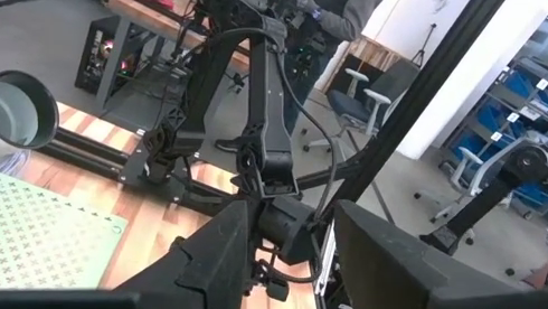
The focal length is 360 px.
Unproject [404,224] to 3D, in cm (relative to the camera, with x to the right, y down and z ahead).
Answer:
(108.1, 58.1, 305.4)

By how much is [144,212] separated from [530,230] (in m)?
5.24

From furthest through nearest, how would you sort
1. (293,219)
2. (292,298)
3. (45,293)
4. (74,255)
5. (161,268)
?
(292,298), (293,219), (74,255), (161,268), (45,293)

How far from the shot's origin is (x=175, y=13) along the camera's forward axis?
6.235 ft

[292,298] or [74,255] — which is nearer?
[74,255]

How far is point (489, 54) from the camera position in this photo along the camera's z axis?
3894mm

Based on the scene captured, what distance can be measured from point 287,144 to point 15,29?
3072mm

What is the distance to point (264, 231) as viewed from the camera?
490 millimetres

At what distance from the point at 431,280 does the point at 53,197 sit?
454 millimetres

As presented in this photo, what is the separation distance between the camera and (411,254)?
0.07 meters

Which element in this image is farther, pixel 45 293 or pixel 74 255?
pixel 74 255

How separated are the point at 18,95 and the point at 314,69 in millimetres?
1679

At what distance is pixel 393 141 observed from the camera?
0.66m

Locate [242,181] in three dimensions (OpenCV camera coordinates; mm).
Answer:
(-47, 39, 523)

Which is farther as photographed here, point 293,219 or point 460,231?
point 460,231

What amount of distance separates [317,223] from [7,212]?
361 mm

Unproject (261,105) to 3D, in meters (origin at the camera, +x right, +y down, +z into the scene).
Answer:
(-0.019, -0.068, 0.506)

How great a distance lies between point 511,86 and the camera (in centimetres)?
435.2

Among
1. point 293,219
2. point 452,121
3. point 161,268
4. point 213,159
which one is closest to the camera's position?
point 161,268

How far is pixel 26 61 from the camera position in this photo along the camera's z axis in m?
2.38

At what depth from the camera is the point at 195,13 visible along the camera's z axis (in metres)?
1.97

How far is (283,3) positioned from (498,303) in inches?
75.88

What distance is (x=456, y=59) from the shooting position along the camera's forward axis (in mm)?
599
